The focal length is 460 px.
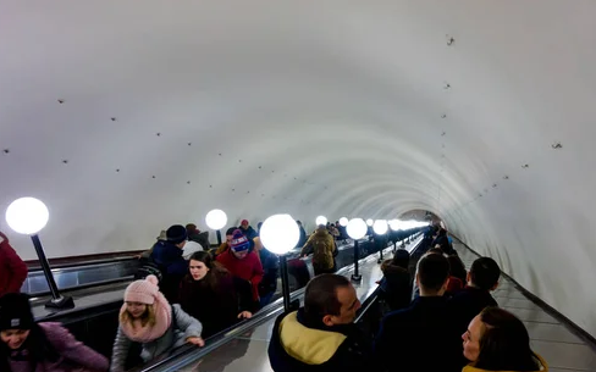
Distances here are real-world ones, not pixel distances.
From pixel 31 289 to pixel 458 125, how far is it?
756 cm

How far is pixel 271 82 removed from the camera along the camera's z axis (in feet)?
27.8

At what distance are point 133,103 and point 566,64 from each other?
21.8 feet

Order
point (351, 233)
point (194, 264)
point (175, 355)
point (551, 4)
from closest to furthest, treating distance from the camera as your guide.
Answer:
point (551, 4)
point (175, 355)
point (194, 264)
point (351, 233)

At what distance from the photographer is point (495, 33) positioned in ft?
12.5

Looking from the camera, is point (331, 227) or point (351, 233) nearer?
point (351, 233)

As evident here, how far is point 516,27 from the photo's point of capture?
347 centimetres

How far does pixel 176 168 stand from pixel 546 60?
9202 millimetres

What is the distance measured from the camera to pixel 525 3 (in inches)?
124

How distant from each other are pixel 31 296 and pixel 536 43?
6.42 meters

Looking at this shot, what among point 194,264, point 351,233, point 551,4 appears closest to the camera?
point 551,4

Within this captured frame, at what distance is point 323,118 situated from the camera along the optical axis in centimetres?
1110

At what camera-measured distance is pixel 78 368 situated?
130 inches

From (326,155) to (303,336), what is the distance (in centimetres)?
1360

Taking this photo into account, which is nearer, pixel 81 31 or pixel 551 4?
pixel 551 4

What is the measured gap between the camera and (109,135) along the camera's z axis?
853 centimetres

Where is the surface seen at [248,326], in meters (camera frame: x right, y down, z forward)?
(-0.53, 1.53, 5.05)

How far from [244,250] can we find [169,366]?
230cm

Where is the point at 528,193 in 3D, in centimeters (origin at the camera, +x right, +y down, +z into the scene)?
(328, 10, 637)

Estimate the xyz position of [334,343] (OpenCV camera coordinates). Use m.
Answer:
(0.16, 0.68, 1.99)

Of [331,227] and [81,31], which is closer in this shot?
[81,31]

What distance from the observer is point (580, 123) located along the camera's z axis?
3575mm

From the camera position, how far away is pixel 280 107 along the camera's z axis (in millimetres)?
9978
